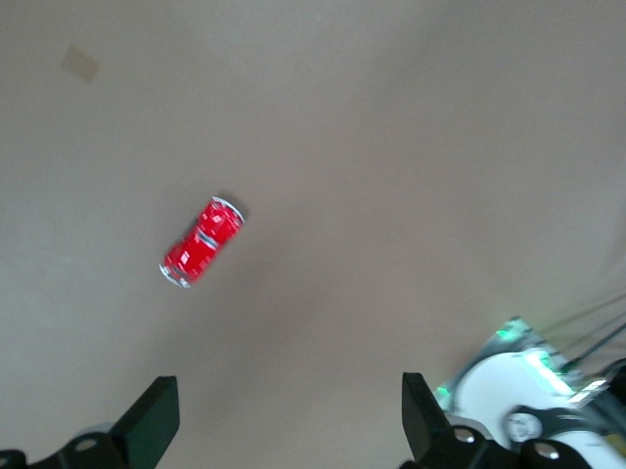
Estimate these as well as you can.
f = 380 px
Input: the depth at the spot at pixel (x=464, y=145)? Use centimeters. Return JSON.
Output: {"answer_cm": 46.7}
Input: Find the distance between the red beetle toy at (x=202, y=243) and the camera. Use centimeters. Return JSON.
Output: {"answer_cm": 42.3}
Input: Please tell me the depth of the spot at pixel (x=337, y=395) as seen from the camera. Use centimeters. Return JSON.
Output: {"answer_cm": 56.5}
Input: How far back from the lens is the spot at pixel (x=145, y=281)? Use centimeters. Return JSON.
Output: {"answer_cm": 45.5}
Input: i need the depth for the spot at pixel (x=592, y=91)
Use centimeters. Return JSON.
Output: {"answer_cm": 47.3}
